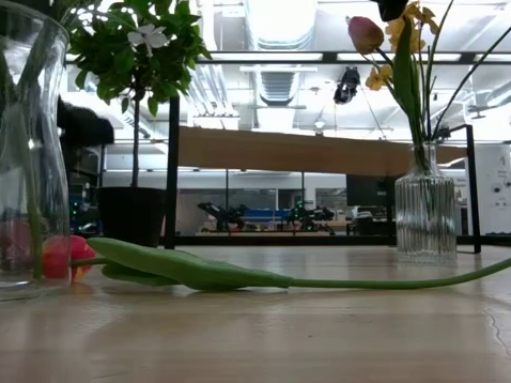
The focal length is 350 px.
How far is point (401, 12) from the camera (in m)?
0.373
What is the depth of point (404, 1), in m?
0.361
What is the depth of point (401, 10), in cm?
36.9
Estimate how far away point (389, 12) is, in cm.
37.0
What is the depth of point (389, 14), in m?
0.373
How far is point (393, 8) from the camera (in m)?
0.366
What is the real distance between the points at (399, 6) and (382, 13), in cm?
3.7
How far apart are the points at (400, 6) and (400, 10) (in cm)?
0.7
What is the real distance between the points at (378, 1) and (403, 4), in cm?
3.1
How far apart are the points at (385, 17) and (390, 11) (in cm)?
1.9
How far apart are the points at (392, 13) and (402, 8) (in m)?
0.011
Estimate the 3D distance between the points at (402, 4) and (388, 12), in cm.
1.5
